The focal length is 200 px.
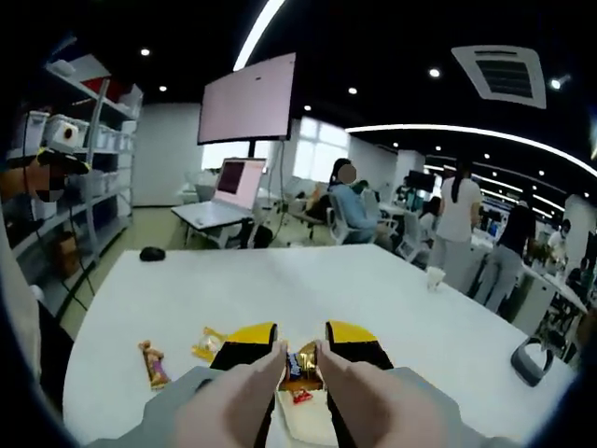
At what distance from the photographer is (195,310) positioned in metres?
0.37

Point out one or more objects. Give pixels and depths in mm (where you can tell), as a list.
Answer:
- container (300, 415)
- wrapped candy (299, 366): 93 mm
- bench (308, 289): 538 mm

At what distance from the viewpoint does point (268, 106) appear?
23.48 inches

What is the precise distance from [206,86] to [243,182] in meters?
0.63

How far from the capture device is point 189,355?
0.25 m

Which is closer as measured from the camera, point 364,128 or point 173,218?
point 173,218

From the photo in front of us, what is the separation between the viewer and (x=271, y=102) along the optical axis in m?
0.58

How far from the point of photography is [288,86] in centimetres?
53.3

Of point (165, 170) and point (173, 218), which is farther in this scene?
point (165, 170)

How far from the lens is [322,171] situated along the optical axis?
527.9 centimetres

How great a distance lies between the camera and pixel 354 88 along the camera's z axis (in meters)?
2.44

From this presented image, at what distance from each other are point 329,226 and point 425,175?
2258 millimetres

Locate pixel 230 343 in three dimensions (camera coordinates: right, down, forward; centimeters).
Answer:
(-3.4, 5.3, 7.9)

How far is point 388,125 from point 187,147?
4.53 meters

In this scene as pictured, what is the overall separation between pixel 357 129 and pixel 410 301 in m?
5.24

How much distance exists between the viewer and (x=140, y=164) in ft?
10.43

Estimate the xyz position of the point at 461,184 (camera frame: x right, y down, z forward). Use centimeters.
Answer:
(131.4, -38.5, 120.2)

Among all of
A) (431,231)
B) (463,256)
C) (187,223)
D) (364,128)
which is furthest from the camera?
(364,128)
